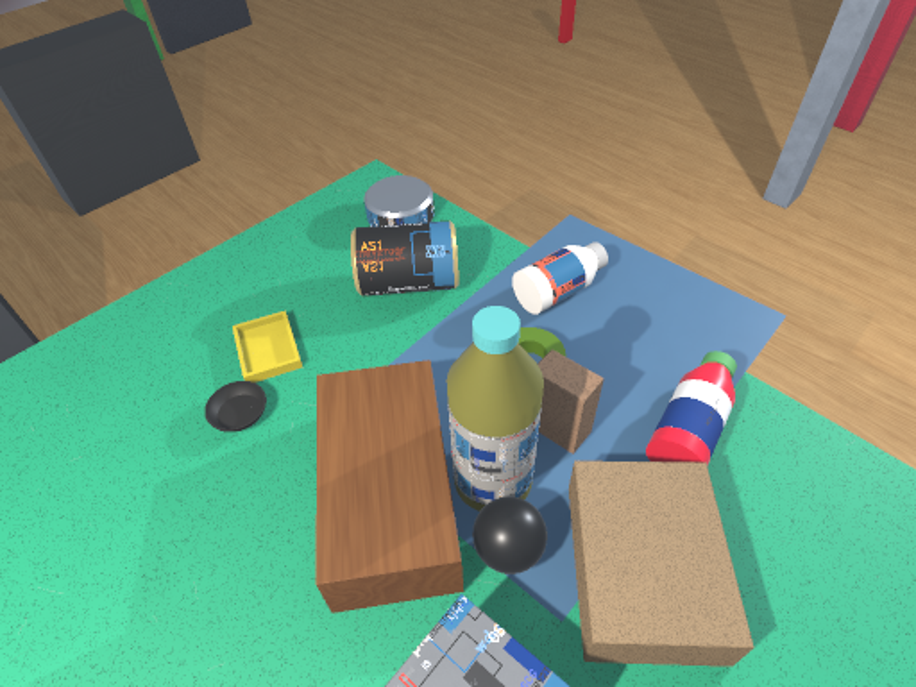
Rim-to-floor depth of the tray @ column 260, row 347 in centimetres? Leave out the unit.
0.8
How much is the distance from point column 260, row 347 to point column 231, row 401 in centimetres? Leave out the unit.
6.9
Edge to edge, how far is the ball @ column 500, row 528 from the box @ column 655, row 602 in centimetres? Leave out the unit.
2.3
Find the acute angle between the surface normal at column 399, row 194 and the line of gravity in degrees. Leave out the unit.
0
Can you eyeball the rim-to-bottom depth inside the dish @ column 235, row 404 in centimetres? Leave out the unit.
1.2
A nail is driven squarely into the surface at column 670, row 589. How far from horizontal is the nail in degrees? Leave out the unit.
90
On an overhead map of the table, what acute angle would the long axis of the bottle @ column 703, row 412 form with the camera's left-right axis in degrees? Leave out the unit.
57
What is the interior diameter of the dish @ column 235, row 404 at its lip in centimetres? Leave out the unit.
5.4
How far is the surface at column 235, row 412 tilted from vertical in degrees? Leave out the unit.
90
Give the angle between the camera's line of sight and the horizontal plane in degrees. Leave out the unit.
49
